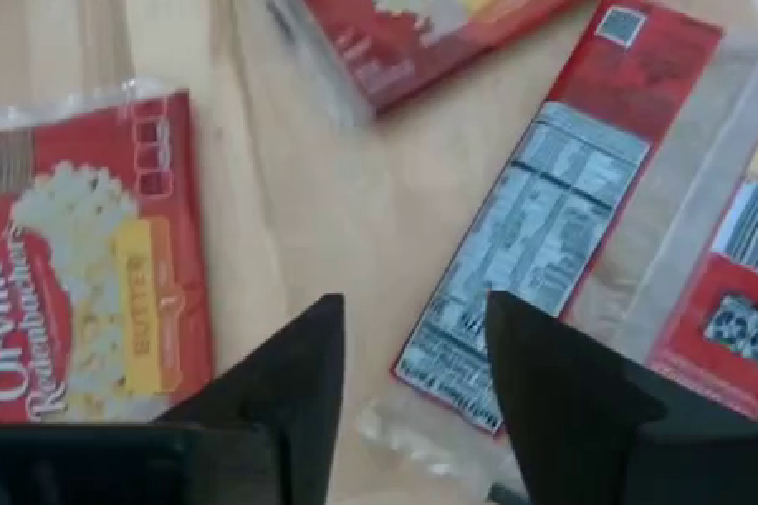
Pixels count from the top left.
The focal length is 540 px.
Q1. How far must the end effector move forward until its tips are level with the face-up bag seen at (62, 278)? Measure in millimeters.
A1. roughly 78 mm

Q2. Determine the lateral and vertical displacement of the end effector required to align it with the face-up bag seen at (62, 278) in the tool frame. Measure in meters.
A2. 0.120 m left and 0.032 m down

